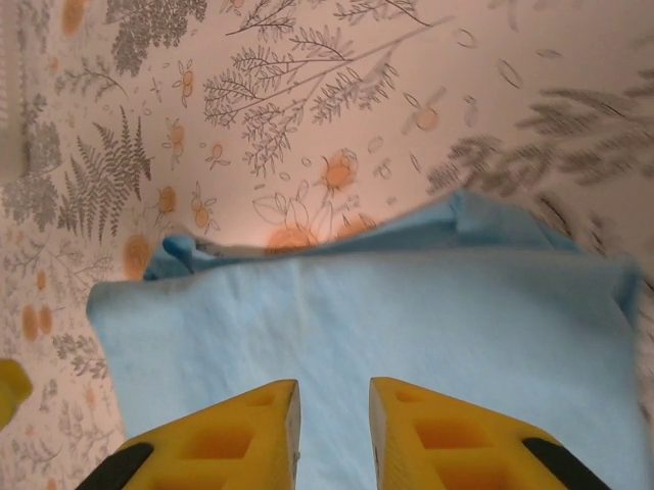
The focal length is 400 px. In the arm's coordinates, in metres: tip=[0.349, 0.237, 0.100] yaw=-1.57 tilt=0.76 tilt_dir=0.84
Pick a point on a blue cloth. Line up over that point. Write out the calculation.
Blue cloth: pixel (464, 301)
Where the gripper would land: (439, 343)
Offset right in the picture ≈ 0.010 m
Offset up in the picture ≈ 0.016 m
Picture right, in the arm's axes = (cos(yaw), sin(yaw)) = (cos(-1.57), sin(-1.57)) = (0.001, -1.000)
Picture up, in the arm's axes = (-sin(yaw), cos(yaw)) = (1.000, 0.001)
Move = offset right × picture right + offset up × picture up = 0.010 × (0.001, -1.000) + 0.016 × (1.000, 0.001) = (0.016, -0.010) m
New position = tip + move = (0.349, 0.237) + (0.016, -0.010) = (0.365, 0.227) m
Length of the move = √(0.016² + (-0.010)²) = 0.019 m
Already lined up (within 0.02 m)? 0.019 < 0.02, so yes
